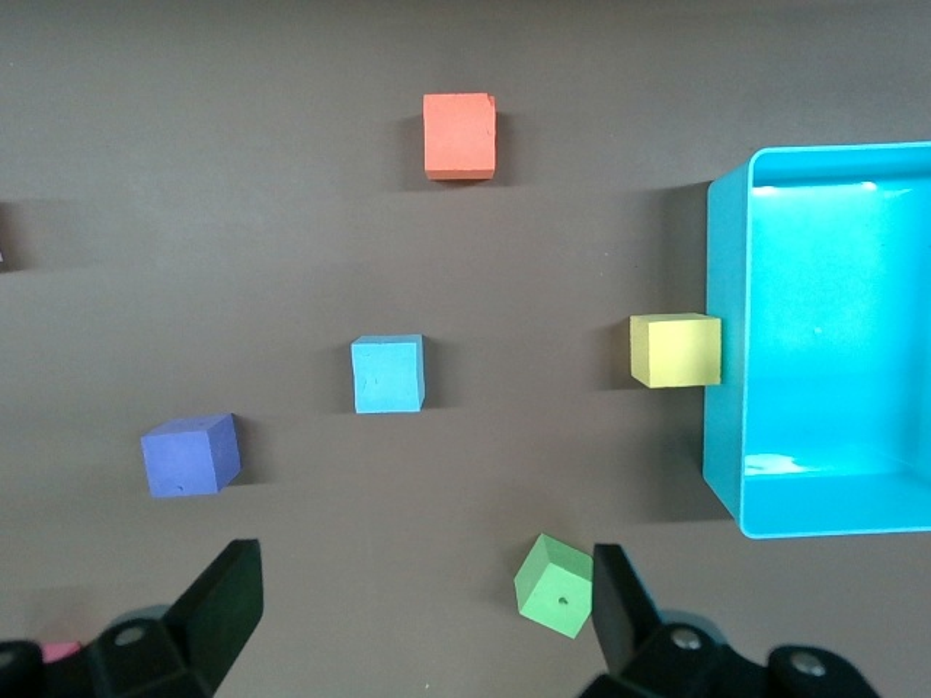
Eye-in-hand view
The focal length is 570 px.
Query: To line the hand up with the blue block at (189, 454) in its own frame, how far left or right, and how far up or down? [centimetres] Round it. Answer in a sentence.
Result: It's 24 cm to the left and 7 cm down in the gripper's frame.
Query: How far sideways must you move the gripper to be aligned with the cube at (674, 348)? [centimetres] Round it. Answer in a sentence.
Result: I'd say 19 cm to the right.
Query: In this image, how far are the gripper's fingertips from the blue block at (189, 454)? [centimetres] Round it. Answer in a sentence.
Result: I'd put it at 42 cm.
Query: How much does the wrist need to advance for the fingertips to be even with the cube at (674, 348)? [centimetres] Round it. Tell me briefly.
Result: Around 33 cm forward.
